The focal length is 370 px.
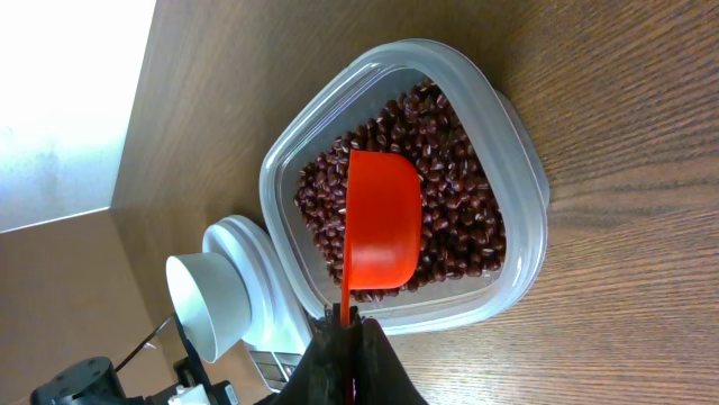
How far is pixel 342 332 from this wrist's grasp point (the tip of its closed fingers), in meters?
0.013

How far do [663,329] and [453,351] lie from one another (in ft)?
0.404

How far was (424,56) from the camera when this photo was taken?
12.9cm

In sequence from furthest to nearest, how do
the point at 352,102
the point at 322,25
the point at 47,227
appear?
the point at 47,227 > the point at 322,25 > the point at 352,102

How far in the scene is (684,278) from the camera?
15.0cm

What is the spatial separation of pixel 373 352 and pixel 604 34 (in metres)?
0.160

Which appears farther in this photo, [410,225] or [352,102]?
[352,102]

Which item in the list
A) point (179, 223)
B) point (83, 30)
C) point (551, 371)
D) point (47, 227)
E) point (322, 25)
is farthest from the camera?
point (47, 227)

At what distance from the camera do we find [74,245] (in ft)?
3.348

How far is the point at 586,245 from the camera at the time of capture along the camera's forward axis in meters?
0.173

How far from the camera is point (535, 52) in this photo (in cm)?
16.9

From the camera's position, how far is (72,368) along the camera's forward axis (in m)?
0.386

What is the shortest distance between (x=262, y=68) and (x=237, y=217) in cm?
16.2

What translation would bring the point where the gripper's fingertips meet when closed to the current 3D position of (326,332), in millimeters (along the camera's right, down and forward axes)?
(-7, -5, -13)

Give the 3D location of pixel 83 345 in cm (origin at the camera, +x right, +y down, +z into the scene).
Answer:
(-73.0, 38.6, 96.6)

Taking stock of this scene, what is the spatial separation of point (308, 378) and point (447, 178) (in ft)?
0.417

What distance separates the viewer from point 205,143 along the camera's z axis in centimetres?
46.7

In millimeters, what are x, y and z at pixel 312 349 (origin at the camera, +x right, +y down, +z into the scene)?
(-9, 30, 73)

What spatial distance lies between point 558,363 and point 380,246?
0.470 feet

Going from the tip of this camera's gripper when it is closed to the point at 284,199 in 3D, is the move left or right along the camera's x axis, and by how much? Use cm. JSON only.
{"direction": "left", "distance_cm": 4.6}

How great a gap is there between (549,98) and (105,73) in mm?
629

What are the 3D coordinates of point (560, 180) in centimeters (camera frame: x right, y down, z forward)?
(9.8, -1.0, 17.5)

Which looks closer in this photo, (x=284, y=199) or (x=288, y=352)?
(x=284, y=199)

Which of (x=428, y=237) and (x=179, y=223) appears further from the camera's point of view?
(x=179, y=223)

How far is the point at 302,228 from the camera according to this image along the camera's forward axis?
0.239 meters

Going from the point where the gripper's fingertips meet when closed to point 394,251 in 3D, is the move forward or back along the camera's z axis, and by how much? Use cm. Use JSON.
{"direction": "forward", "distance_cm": 3.6}

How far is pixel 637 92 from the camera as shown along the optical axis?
5.74 inches
